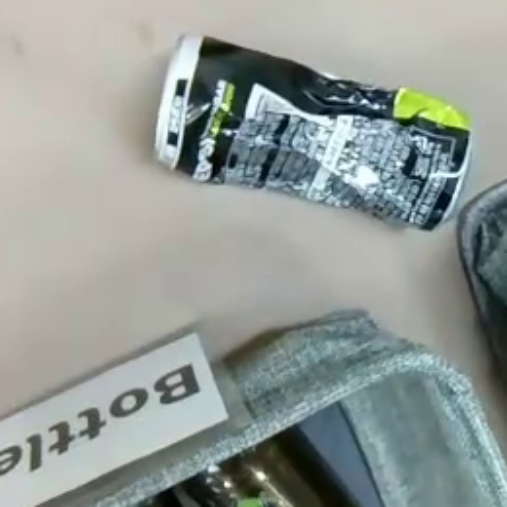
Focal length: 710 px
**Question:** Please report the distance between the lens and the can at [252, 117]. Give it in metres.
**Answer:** 0.265 metres.

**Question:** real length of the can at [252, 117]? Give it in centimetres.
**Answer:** That's around 12.5 centimetres.

